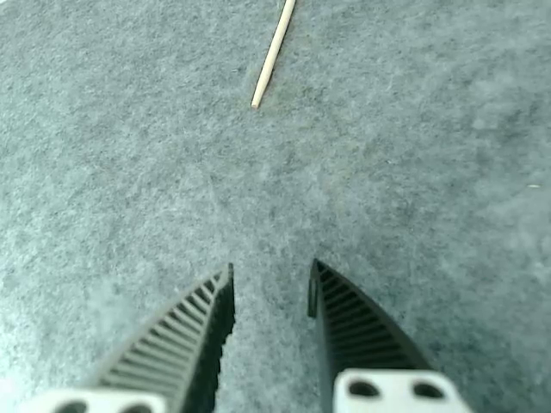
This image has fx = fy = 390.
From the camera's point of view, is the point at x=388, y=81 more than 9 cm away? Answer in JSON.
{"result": true}
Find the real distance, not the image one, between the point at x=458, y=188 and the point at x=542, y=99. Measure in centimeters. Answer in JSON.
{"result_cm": 4.8}
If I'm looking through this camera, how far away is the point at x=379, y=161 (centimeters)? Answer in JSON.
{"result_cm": 15.9}
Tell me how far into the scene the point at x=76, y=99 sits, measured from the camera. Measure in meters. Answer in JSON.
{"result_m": 0.228}
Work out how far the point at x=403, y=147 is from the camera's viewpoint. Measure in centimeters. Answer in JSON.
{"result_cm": 15.8}
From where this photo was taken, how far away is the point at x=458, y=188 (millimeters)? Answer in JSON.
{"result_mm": 146}
